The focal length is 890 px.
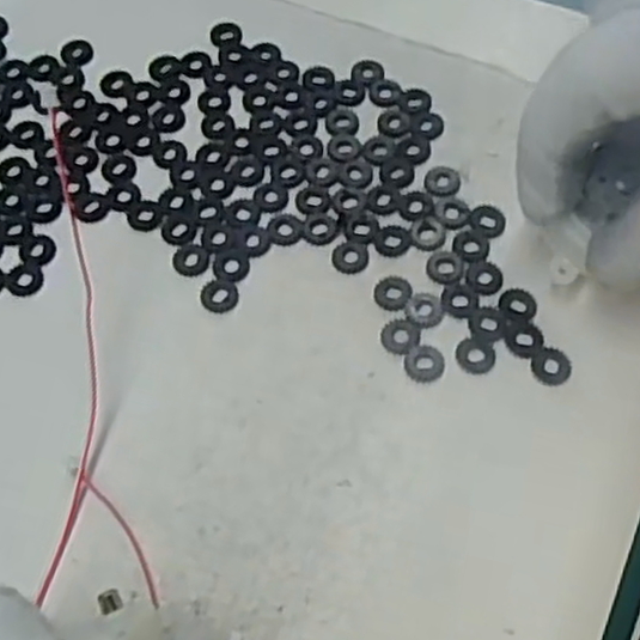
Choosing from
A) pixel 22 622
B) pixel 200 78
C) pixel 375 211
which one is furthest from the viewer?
pixel 200 78

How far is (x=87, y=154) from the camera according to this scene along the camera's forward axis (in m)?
0.28

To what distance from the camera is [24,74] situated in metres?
0.30

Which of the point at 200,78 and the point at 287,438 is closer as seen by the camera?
the point at 287,438

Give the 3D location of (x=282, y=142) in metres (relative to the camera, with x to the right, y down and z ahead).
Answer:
(-0.012, -0.055, 0.279)

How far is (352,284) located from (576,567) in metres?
0.10

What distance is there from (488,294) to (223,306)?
0.07m

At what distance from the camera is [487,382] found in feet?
0.78

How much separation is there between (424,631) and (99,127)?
181mm

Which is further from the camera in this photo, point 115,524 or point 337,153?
point 337,153

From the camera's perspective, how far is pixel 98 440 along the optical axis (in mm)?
235

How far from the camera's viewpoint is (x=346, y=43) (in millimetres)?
297

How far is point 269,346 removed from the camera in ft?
0.81

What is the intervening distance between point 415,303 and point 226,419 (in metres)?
0.06

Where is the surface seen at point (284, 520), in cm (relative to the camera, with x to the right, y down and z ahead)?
(-0.9, 5.0, 22.4)

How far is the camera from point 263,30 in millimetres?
300

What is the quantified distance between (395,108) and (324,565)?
145 mm

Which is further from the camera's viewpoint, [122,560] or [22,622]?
[122,560]

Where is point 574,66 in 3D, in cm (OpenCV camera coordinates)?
(5.9, -5.9, 20.4)

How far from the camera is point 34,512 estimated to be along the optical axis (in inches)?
9.04

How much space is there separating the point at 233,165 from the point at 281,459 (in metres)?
0.10

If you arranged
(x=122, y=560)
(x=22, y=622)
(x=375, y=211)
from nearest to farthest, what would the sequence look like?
(x=22, y=622) < (x=122, y=560) < (x=375, y=211)

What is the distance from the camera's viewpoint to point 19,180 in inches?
10.89
